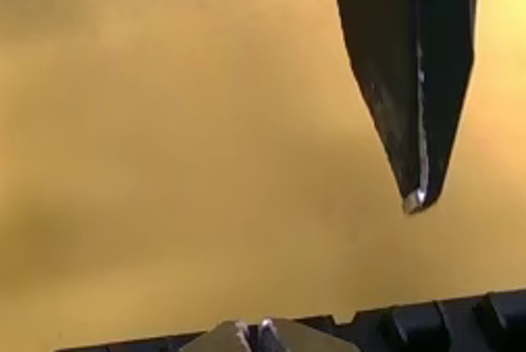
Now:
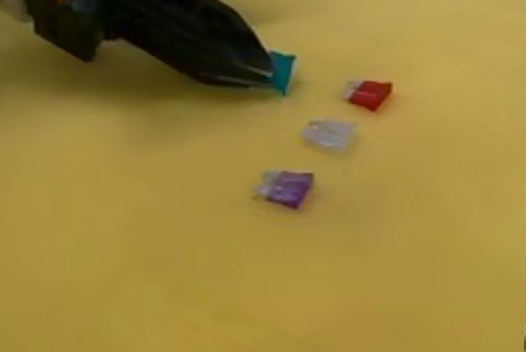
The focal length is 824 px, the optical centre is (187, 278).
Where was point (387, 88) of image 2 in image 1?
out of view
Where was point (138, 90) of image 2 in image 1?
out of view
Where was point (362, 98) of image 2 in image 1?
out of view
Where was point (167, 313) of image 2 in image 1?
out of view
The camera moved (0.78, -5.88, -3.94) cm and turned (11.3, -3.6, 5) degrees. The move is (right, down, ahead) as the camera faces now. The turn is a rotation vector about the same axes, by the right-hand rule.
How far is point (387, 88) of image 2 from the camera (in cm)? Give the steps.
Same point in image 1: out of view, so can't triangulate
Depth: about 35.0 cm
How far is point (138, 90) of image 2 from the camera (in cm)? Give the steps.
Same point in image 1: out of view, so can't triangulate
Depth: about 35.3 cm
